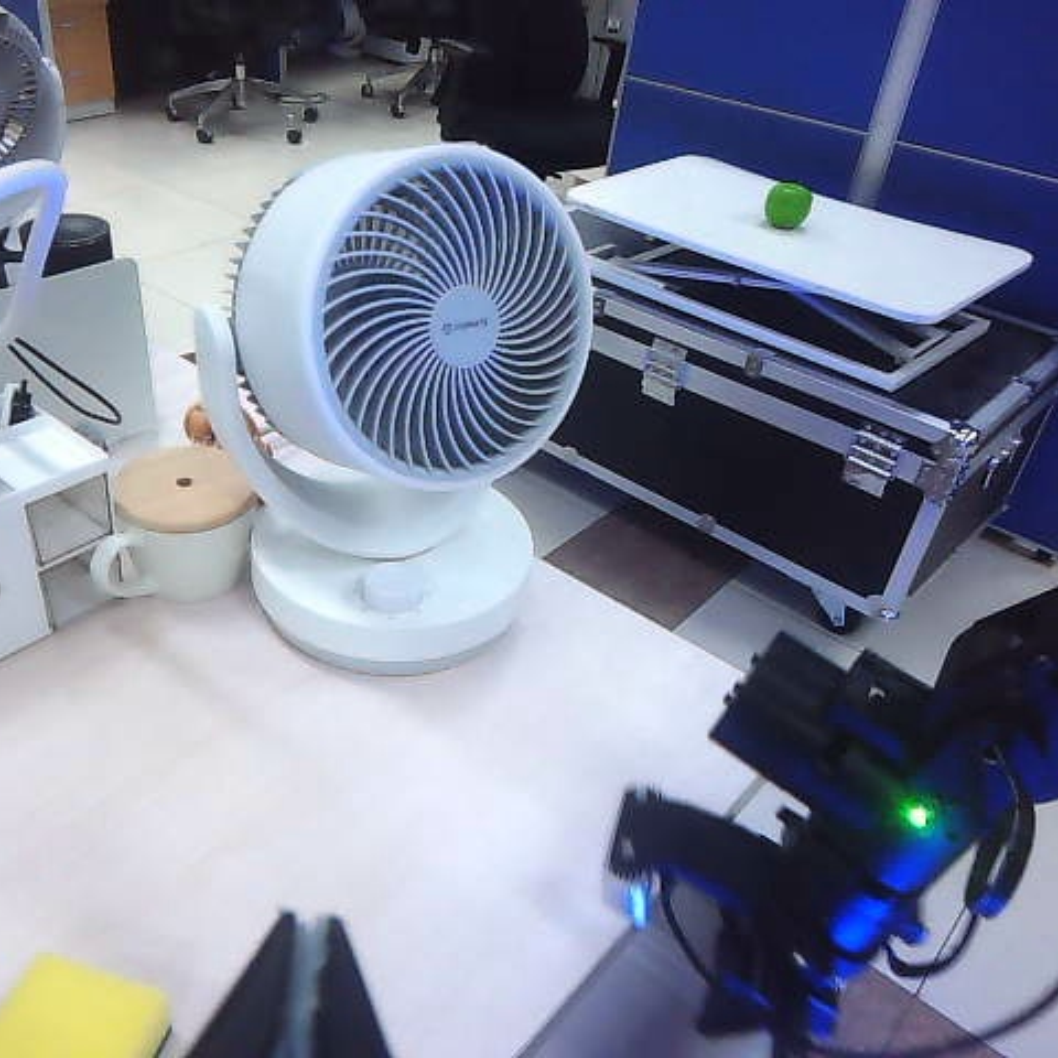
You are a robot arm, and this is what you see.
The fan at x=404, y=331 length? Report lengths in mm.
324 mm
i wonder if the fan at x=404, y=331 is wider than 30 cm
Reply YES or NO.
NO
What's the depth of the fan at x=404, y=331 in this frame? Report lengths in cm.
55.8 cm
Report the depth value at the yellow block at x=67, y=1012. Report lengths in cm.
45.2 cm
